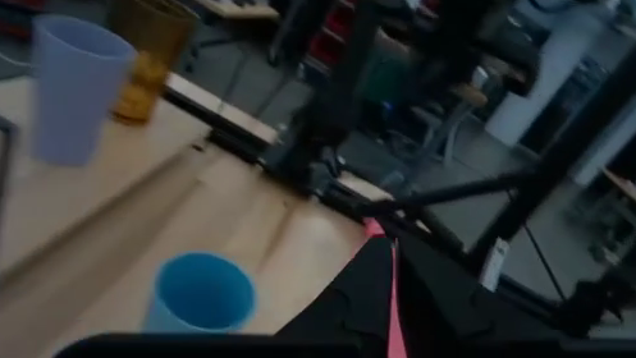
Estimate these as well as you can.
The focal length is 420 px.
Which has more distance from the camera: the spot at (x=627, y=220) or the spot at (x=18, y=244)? The spot at (x=627, y=220)
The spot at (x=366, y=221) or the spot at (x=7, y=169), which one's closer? The spot at (x=7, y=169)
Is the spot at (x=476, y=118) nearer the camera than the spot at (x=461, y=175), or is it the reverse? The spot at (x=461, y=175)
